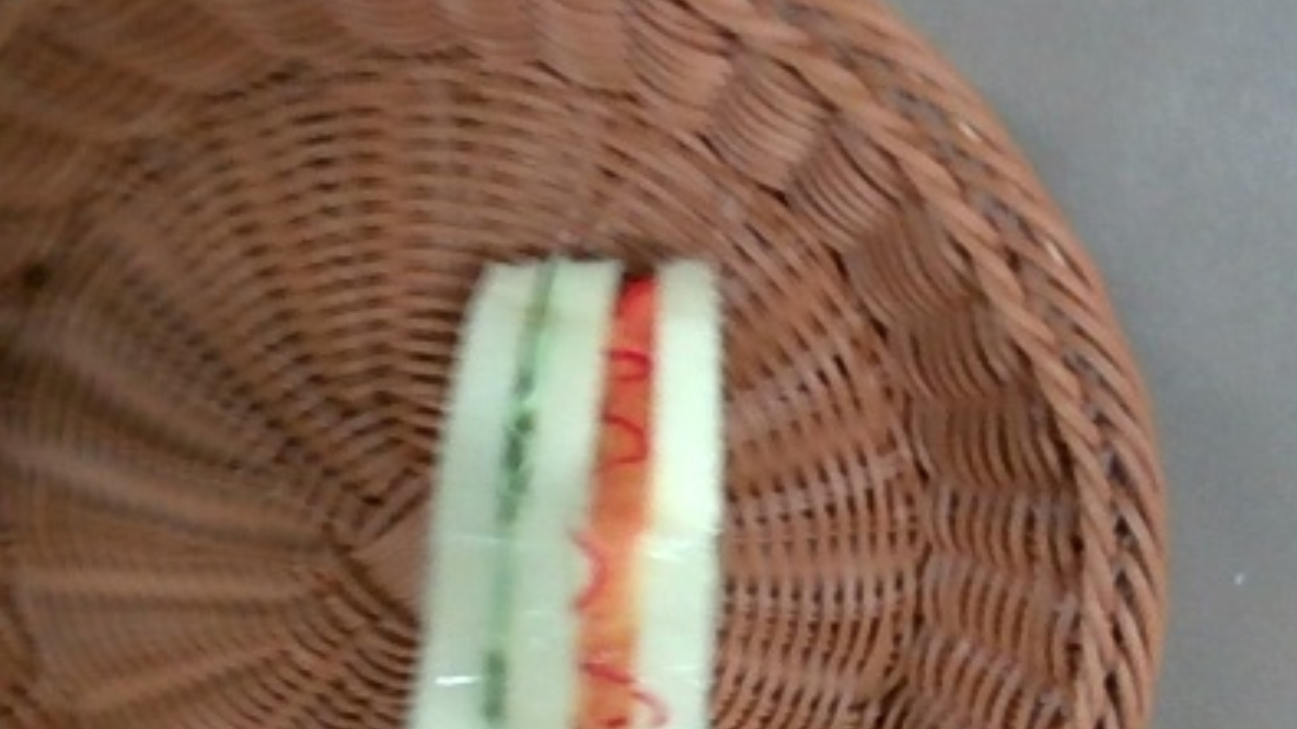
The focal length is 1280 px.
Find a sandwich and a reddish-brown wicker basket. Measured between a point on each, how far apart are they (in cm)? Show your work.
Sandwich: pixel (553, 687), depth ~ 21.3 cm
Reddish-brown wicker basket: pixel (93, 359), depth ~ 28.4 cm
Offset in the image plane ~ 12.1 cm
Depth offset = 28.4 - 21.3 = 7.1 cm
Total distance = sqrt(offset in the image plane**2 + depth offset**2) = sqrt(12.1**2 + 7.1**2) = 14.0 cm
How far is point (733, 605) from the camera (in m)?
0.285
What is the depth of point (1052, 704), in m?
0.250
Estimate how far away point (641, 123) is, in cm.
26.2
